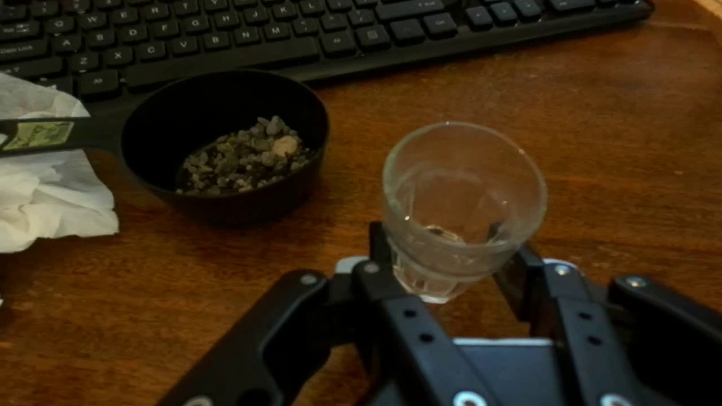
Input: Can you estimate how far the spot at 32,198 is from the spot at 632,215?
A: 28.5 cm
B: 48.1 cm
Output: A
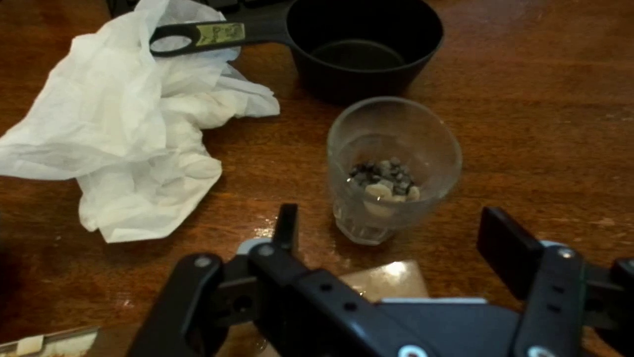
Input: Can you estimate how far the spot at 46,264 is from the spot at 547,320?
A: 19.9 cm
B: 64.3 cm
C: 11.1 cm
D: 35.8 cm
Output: A
